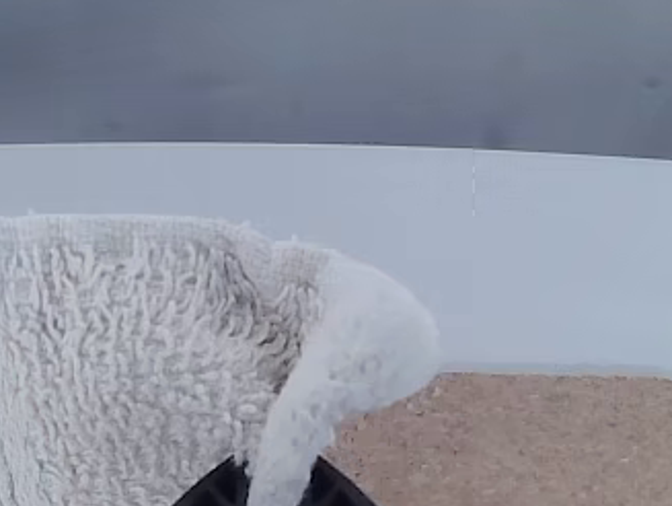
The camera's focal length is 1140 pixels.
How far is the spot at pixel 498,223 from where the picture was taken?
248 millimeters.
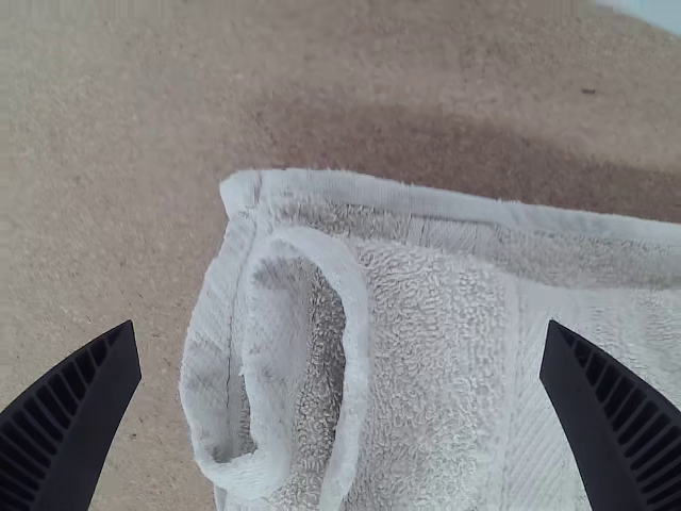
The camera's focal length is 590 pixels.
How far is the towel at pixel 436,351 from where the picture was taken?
180 millimeters.
